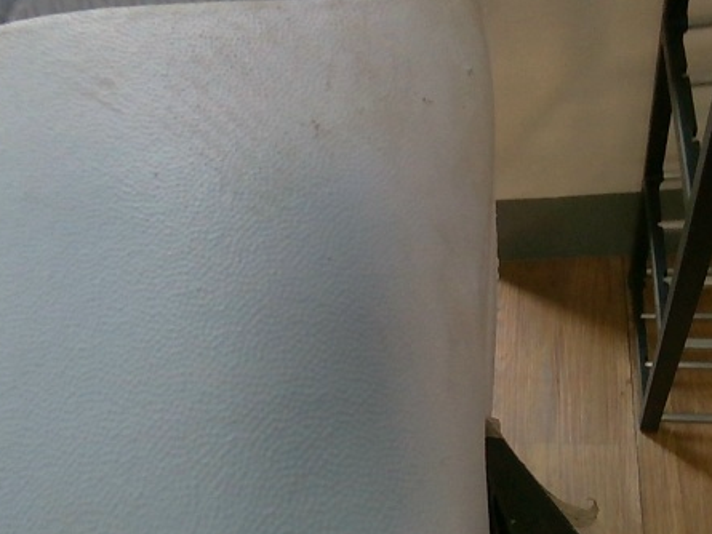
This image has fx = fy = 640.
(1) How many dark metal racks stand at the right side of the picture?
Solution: One rack
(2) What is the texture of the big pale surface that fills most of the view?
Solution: It has a fine, pebbled grain like leather or vinyl.
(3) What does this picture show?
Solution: A close view of a pale, textured, slightly stained surface fills most of the picture, with a wood-look floor, a cream wall and a dark metal rack to the right.
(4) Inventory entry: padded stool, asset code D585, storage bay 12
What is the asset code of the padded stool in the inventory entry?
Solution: D585
(5) Guess how far the spot at x=194, y=328 is from the lens. (in cm)
Solution: 6.3 cm
